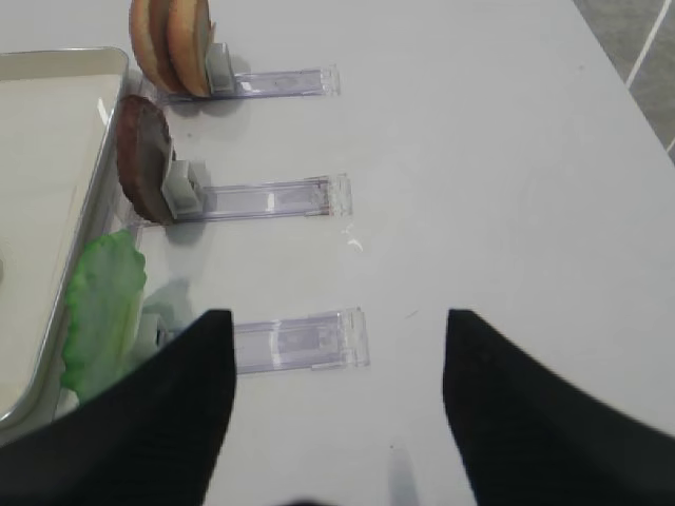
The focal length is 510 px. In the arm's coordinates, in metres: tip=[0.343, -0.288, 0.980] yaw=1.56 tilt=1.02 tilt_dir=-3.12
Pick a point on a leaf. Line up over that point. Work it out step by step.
Leaf: at (103, 306)
Going straight down, the gripper lands at: (351, 505)
Error right in the picture ≈ -0.127 m
Error up in the picture ≈ 0.080 m
Picture right, in the arm's axes = (cos(yaw), sin(yaw)) = (cos(1.56), sin(1.56)) = (0.011, 1.000)
Picture up, in the arm's axes = (-sin(yaw), cos(yaw)) = (-1.000, 0.011)
Move = error right × picture right + error up × picture up = -0.127 × (0.011, 1.000) + 0.080 × (-1.000, 0.011) = (-0.081, -0.126) m
New position = tip + move = (0.343, -0.288) + (-0.081, -0.126) = (0.262, -0.414) m
Length of the move = √((-0.081)² + (-0.126)²) = 0.150 m
Lined up before the move (within 0.02 m)? 0.150 ≥ 0.02, so no
